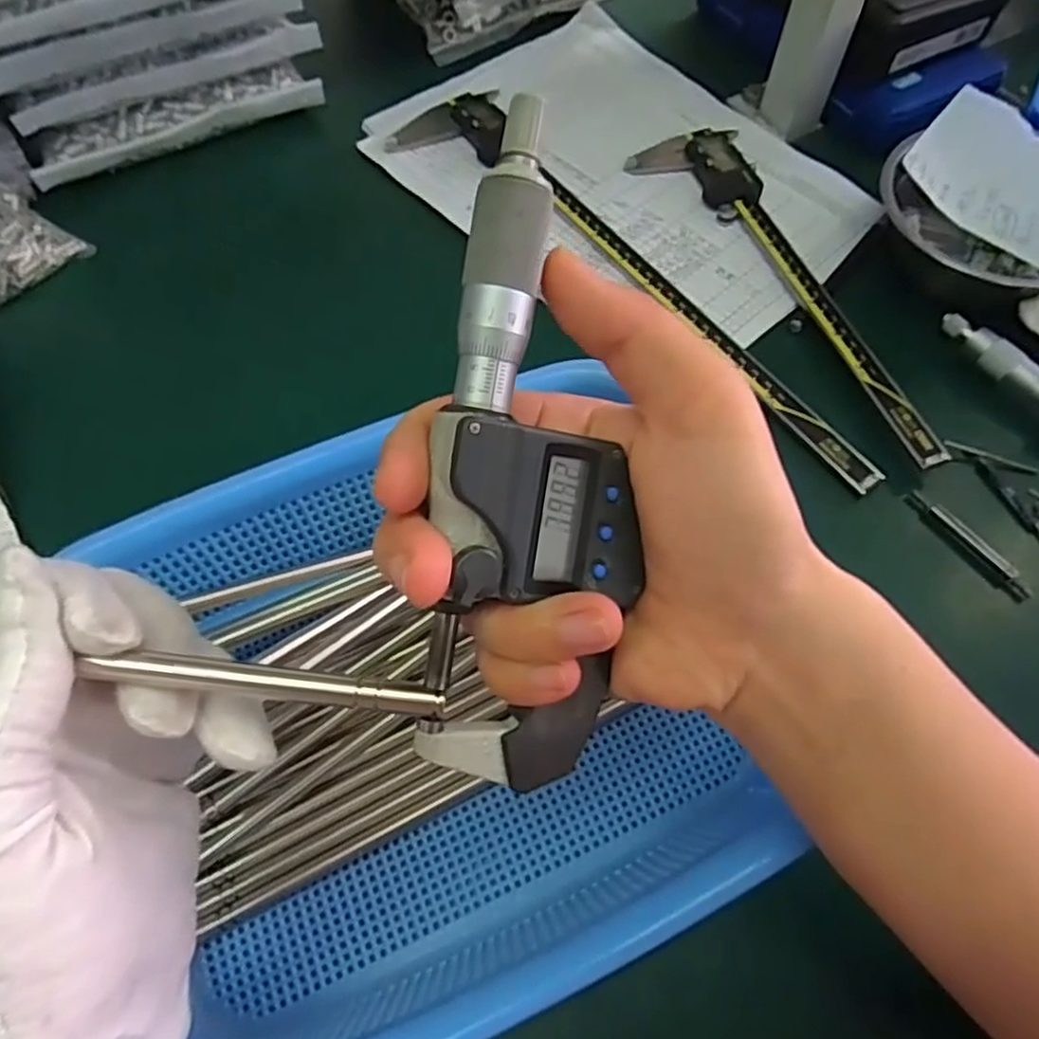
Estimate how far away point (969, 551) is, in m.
0.34
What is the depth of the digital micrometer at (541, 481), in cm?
16.8
